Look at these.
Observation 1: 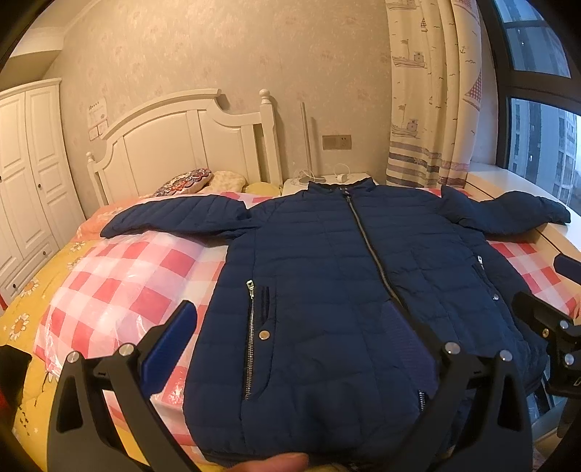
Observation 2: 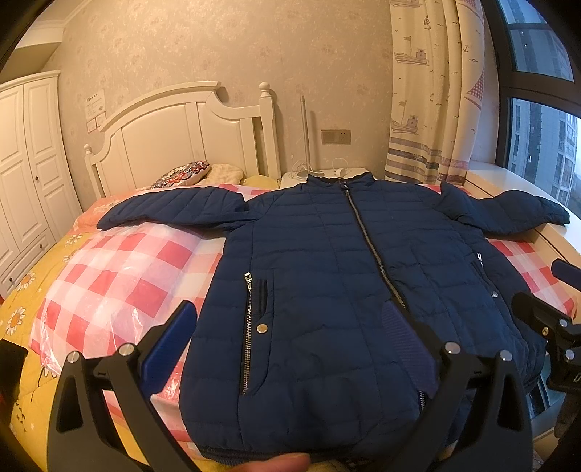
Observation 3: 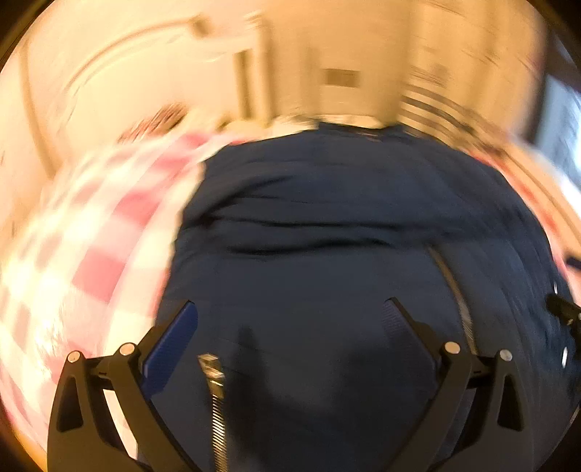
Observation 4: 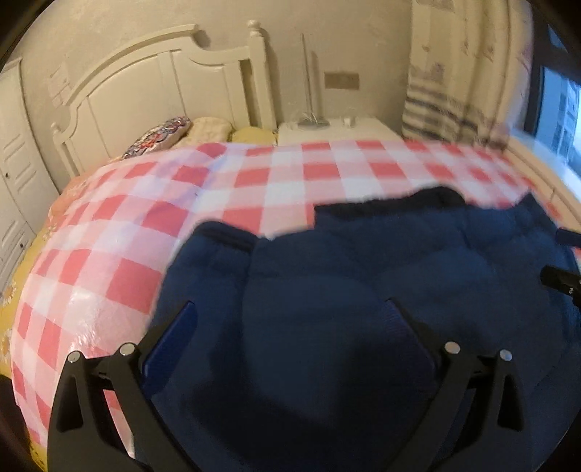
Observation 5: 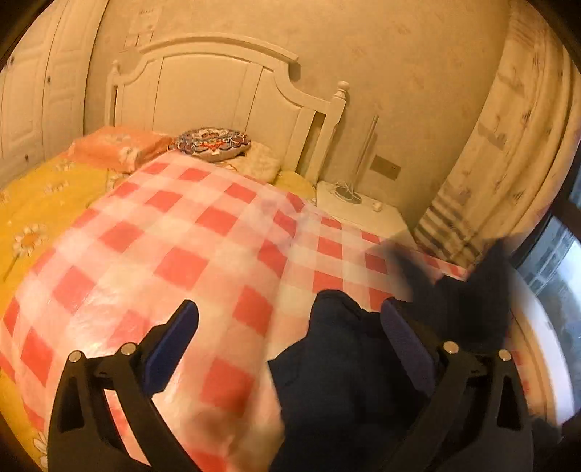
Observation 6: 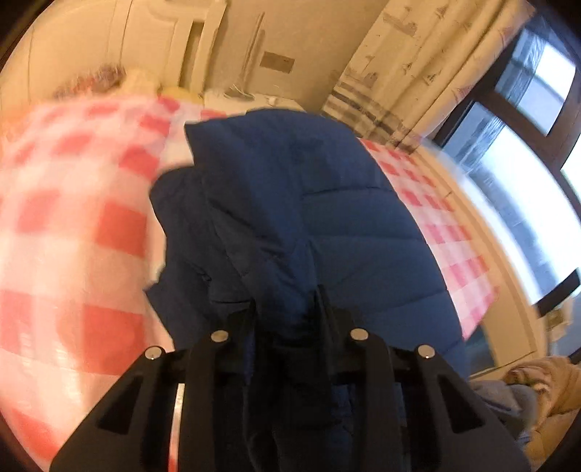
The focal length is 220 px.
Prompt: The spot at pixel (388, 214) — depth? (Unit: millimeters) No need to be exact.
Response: about 166 mm

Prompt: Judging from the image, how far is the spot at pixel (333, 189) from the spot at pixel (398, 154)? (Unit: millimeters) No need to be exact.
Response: about 706 mm

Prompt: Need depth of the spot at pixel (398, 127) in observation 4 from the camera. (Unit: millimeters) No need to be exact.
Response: about 1049 mm

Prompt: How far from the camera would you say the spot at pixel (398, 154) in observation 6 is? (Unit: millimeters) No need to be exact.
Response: about 702 mm

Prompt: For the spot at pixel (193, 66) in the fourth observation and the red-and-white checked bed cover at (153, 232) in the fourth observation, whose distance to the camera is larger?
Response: the spot at pixel (193, 66) in the fourth observation

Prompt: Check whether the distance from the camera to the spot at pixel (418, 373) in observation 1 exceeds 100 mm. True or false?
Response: false

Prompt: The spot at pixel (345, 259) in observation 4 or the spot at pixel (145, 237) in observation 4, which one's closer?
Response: the spot at pixel (345, 259) in observation 4

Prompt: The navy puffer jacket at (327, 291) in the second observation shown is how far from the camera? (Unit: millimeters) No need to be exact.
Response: about 284 mm

